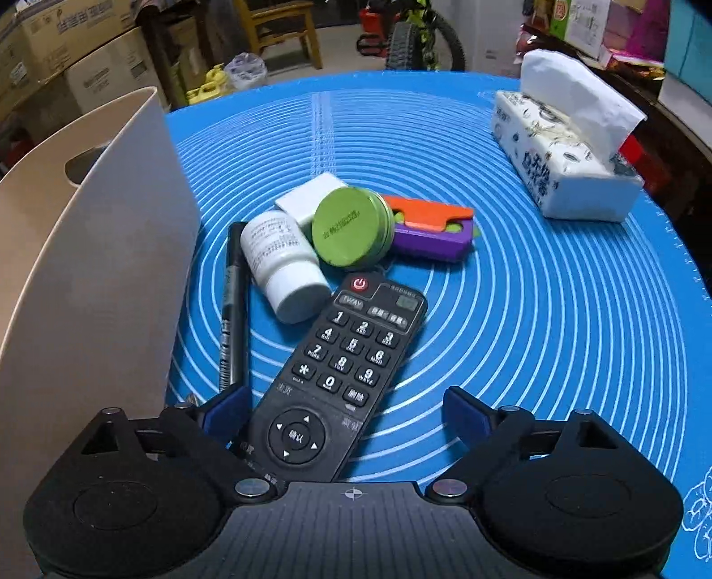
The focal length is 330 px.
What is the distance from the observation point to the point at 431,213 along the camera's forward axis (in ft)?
0.657

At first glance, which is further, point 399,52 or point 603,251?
point 399,52

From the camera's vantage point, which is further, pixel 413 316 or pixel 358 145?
pixel 358 145

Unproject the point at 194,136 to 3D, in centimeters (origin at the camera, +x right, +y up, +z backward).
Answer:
(-19.4, 19.0, -34.1)

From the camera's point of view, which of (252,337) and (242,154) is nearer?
(252,337)

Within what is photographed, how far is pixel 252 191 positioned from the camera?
260 mm

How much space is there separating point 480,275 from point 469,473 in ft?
0.504

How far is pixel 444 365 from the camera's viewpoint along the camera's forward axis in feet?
0.546

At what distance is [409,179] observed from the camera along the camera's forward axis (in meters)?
0.252

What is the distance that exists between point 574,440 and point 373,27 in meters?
2.128

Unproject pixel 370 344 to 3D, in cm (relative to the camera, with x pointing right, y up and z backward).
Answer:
(0.7, -2.6, -15.8)

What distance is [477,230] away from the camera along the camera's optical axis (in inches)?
8.57

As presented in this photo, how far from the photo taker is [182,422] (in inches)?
3.07

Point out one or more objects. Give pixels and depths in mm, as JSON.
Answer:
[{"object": "tissue pack", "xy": [565, 165], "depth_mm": 186}, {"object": "white pill bottle", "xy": [283, 268], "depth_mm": 171}, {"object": "white block", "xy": [316, 196], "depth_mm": 214}, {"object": "black remote control", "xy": [341, 370], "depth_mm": 149}, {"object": "green round tin", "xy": [352, 229], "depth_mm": 184}, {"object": "black pen", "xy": [233, 307], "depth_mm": 181}]

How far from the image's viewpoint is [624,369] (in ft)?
0.499

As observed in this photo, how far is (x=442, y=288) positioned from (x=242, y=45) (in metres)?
2.084

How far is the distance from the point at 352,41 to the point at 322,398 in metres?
2.594

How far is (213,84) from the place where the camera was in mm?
1139
